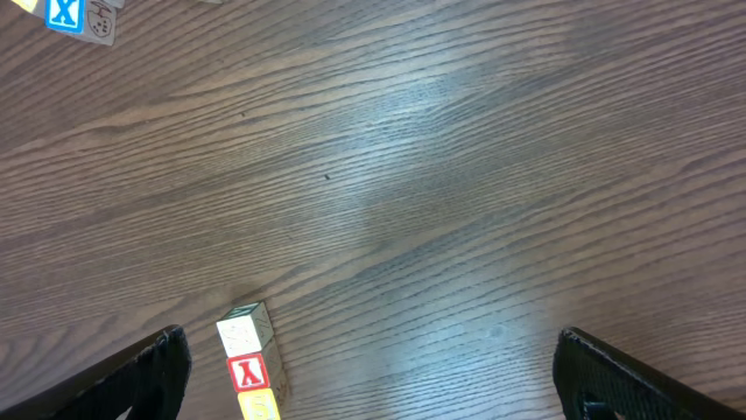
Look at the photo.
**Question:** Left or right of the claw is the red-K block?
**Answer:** Left.

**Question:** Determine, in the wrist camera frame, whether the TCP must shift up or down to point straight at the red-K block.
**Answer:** Down.

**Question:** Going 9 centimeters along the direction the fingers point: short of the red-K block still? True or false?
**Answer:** True.

